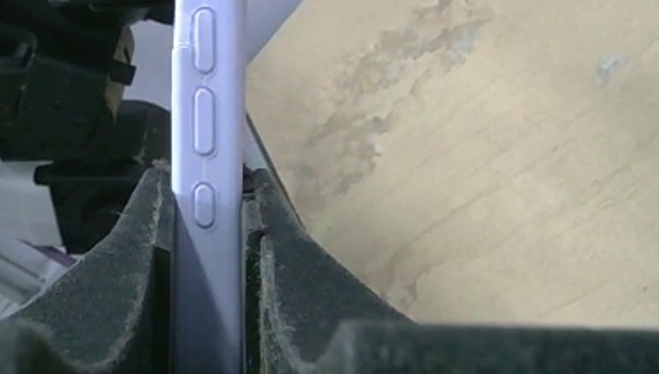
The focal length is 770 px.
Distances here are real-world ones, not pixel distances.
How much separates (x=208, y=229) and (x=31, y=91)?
0.26 m

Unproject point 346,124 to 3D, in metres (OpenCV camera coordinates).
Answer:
(0.010, -0.042, 0.519)

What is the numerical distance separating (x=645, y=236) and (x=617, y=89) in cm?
7.9

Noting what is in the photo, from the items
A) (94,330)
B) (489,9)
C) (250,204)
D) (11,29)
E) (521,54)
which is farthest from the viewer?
(489,9)

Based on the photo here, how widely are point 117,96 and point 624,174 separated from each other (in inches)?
8.95

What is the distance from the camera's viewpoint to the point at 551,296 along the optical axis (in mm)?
339

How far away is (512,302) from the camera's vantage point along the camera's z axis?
35.3 cm

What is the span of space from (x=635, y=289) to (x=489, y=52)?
178mm

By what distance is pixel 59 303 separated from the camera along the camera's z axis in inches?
3.21

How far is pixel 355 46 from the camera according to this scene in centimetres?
56.3

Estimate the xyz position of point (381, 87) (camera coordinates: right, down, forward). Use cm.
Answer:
(3.3, -6.6, 50.9)

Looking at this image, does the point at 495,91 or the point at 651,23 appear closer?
the point at 651,23

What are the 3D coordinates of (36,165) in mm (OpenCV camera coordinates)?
(-154, -11, 389)

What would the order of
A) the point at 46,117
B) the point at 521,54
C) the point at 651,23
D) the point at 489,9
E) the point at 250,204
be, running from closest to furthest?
the point at 250,204, the point at 46,117, the point at 651,23, the point at 521,54, the point at 489,9

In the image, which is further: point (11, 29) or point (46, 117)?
point (46, 117)

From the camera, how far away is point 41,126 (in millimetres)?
350

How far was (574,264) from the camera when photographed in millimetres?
340

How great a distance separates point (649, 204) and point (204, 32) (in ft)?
0.83

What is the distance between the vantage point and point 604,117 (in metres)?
0.37

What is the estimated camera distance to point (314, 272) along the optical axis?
0.10 meters

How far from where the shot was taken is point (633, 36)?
37.8cm

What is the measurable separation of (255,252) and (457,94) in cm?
36.4

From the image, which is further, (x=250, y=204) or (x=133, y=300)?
(x=250, y=204)
